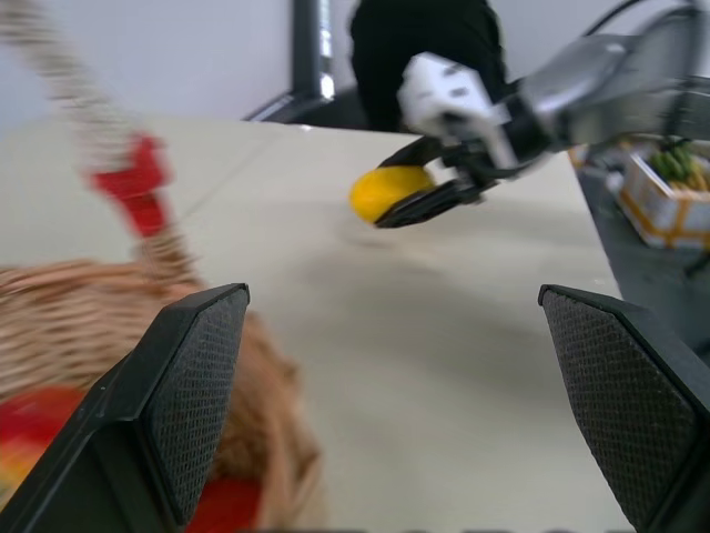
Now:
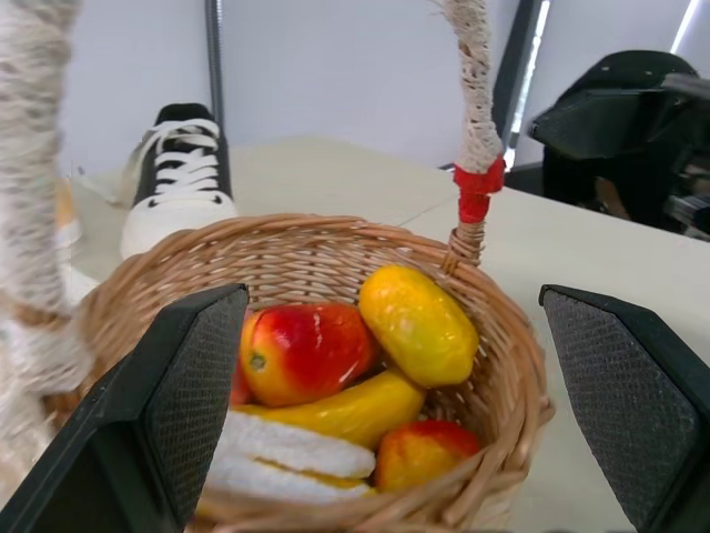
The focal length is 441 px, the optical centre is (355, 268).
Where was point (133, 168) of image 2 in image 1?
out of view
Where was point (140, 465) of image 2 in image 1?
on the gripper
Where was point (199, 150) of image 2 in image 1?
out of view
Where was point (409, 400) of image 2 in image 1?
hidden
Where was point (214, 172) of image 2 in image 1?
out of view
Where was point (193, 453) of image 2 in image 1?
on the gripper
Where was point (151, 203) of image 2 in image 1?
out of view
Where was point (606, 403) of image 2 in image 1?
on the gripper
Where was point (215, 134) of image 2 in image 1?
out of view
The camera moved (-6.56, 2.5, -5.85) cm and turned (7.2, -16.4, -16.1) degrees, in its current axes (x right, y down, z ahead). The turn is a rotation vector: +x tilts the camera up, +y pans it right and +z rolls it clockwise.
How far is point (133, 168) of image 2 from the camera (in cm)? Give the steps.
Same point in image 1: out of view, so can't triangulate
Estimated depth ≈ 45.7 cm
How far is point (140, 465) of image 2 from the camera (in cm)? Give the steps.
Same point in image 1: it moves with the camera, so can't triangulate
Estimated depth ≈ 6.0 cm
